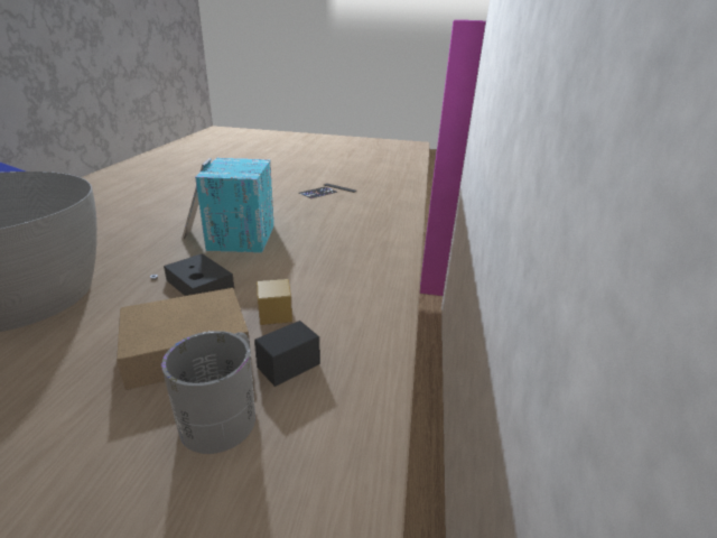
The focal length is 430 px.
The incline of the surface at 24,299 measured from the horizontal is 73°.
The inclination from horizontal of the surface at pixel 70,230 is 84°.
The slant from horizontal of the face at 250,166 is 0°.
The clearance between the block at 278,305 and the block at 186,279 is 0.07 metres.
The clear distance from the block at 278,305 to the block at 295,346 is 0.06 metres.
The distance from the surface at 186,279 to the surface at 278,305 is 0.16 metres.
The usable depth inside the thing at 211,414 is 0.08 metres.
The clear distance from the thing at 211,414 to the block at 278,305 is 0.10 metres.
